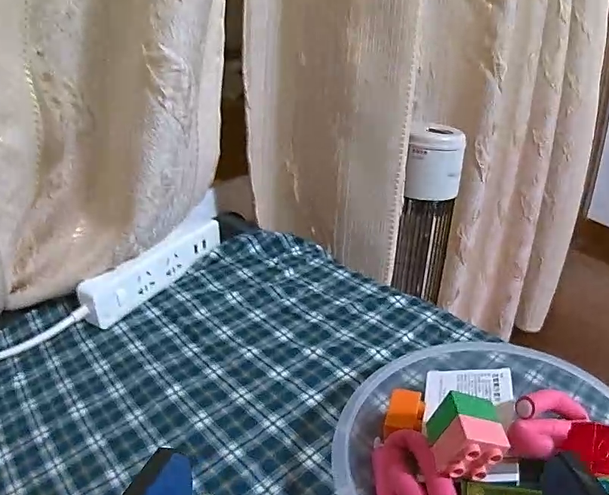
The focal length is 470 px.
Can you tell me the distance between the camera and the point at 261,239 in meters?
0.549

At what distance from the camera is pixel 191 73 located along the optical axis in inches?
15.41

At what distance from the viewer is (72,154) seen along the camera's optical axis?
456mm

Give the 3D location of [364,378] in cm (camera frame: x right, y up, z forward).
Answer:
(4.6, -10.2, 35.1)

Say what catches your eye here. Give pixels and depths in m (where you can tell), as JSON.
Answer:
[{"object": "clear plastic bowl", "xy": [349, 475]}, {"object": "pink brick", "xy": [469, 449], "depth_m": 0.214}, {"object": "orange block", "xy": [405, 409], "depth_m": 0.281}, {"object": "white power strip", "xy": [149, 275], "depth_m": 0.457}, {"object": "tower heater", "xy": [428, 211], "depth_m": 0.690}, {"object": "plaid-covered table", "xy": [228, 385], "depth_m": 0.349}]

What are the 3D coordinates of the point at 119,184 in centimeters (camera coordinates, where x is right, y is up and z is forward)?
(-17.7, 6.4, 41.9)

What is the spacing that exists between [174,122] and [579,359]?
1589 mm

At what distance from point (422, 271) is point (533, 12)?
0.689 m

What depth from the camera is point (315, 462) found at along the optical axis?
11.08 inches

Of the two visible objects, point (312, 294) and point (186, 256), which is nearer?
point (312, 294)

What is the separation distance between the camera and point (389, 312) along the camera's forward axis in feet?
1.418

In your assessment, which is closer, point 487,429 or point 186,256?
point 487,429

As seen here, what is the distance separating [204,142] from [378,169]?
0.786 ft

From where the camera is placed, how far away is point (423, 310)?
1.420 feet

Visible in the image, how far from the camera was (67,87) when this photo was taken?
42.4 centimetres

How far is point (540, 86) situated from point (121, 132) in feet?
3.319

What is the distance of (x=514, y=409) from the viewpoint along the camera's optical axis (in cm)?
26.9

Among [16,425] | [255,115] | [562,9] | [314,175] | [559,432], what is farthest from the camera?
[562,9]
